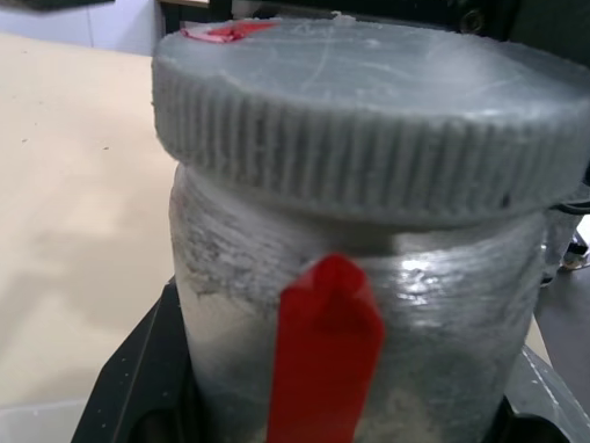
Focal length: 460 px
Depth reading at the point at (512, 383)? Report lengths in mm. 63 mm
Find the distance between the point at (205, 398) and the camera. Report lengths in mm. 61 mm
Hey, which is nearer the camera, the point at (78, 239) or the point at (187, 291)? the point at (187, 291)
The point at (44, 317): more than 500 mm from the lens or not? Yes or no? no
Need the farther of the point at (43, 324) and the point at (453, 11) from the camera. the point at (43, 324)
Let me check the distance from the point at (187, 291) to the point at (512, 383). Report lengths in mm. 47 mm
